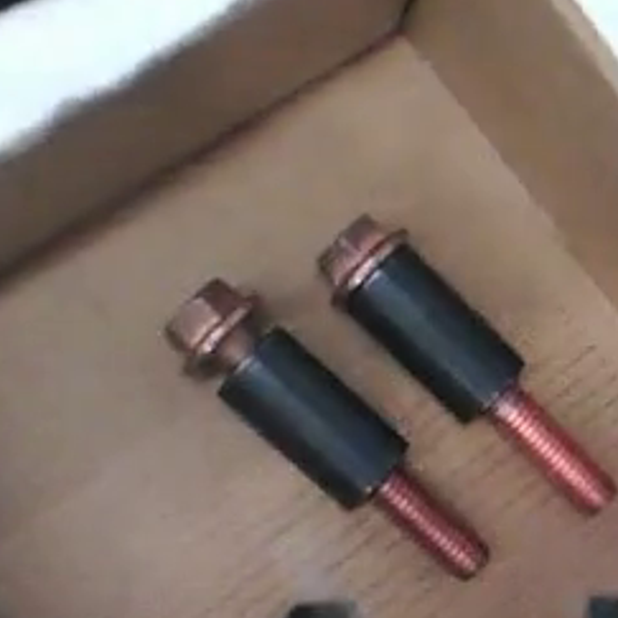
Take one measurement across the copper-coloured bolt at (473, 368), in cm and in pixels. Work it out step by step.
Real size ≈ 1.9 cm
Edges: (442, 400), (502, 340)
Apparent size = √((502 − 442)² + (400 − 340)²) = 85 px
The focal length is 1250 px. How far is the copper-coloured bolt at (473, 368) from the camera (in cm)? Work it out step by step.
Depth = focal length × real size ÷ apparent size = 1250 × 1.9 ÷ 85 = 27.9 cm
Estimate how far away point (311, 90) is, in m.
0.29
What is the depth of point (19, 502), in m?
0.26
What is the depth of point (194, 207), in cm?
28.2
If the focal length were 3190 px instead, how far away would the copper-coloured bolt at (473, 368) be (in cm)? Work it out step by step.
Depth = focal length × real size ÷ apparent size = 3190 × 1.9 ÷ 85 = 71.3 cm
